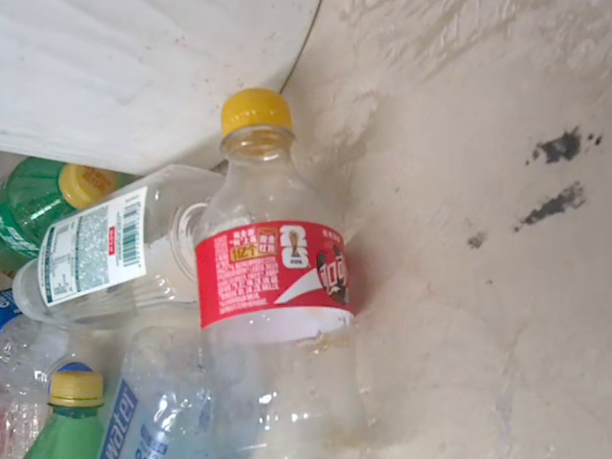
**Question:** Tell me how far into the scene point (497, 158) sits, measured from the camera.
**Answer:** About 8.5 in.

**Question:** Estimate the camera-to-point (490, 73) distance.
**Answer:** About 8.8 in.

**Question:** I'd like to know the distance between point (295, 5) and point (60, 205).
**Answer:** About 7.7 in.

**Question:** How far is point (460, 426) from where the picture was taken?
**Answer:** About 8.1 in.

